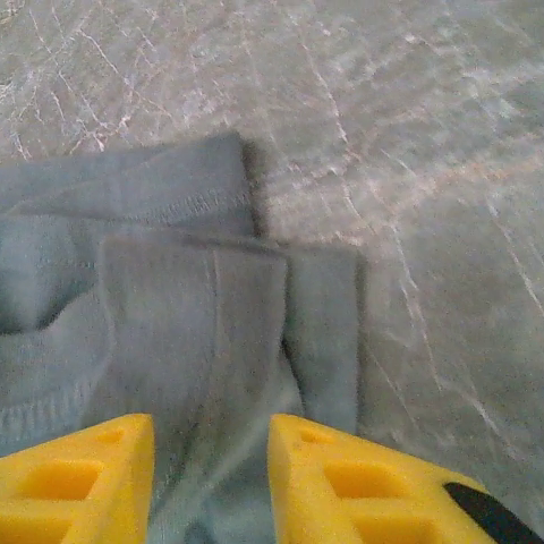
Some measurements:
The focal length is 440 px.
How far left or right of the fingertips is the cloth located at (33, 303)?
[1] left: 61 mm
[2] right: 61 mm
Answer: 1
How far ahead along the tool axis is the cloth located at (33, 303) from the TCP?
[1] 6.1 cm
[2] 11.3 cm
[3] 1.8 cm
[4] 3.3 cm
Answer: 1
